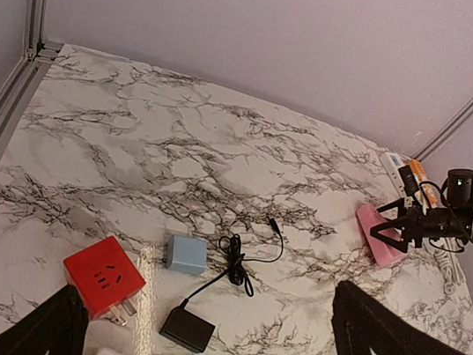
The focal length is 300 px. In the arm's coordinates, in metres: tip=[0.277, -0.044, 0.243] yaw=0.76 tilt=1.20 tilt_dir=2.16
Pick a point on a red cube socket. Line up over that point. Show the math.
Red cube socket: at (105, 276)
Going straight down, the gripper lands at: (117, 343)
Gap right in the picture ≈ -0.025 m
Gap up in the picture ≈ 0.057 m
Picture right, in the arm's axes = (cos(yaw), sin(yaw)) = (cos(0.76), sin(0.76)) = (0.725, 0.689)
Picture up, in the arm's axes = (-sin(yaw), cos(yaw)) = (-0.689, 0.725)
Move = gap right * picture right + gap up * picture up = -0.025 * (0.725, 0.689) + 0.057 * (-0.689, 0.725) = (-0.057, 0.024) m
Goal = tip + move = (0.277, -0.044) + (-0.057, 0.024) = (0.220, -0.020) m
Length of the move = sqrt((-0.057)^2 + 0.024^2) = 0.062 m
Already lined up (within 0.02 m)? 0.062 >= 0.02, so no
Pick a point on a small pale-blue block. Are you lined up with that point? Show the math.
Small pale-blue block: at (187, 251)
Going straight down, the gripper lands at: (117, 343)
Gap right in the picture ≈ 0.066 m
Gap up in the picture ≈ 0.113 m
Picture right, in the arm's axes = (cos(yaw), sin(yaw)) = (cos(0.76), sin(0.76)) = (0.725, 0.689)
Picture up, in the arm's axes = (-sin(yaw), cos(yaw)) = (-0.689, 0.725)
Move = gap right * picture right + gap up * picture up = 0.066 * (0.725, 0.689) + 0.113 * (-0.689, 0.725) = (-0.030, 0.127) m
Goal = tip + move = (0.277, -0.044) + (-0.030, 0.127) = (0.247, 0.083) m
Length of the move = sqrt((-0.030)^2 + 0.127^2) = 0.130 m
Lined up (within 0.02 m)? 0.130 >= 0.02, so no
